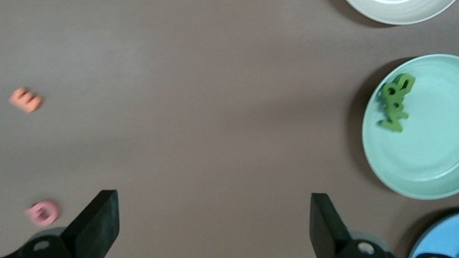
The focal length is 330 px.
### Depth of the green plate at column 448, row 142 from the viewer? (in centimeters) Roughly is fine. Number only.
46

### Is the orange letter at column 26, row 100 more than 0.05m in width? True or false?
False

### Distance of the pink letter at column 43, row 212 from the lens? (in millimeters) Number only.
444

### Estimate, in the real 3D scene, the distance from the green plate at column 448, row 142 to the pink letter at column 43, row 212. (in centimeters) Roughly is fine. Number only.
57

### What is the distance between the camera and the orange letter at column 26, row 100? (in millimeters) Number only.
426

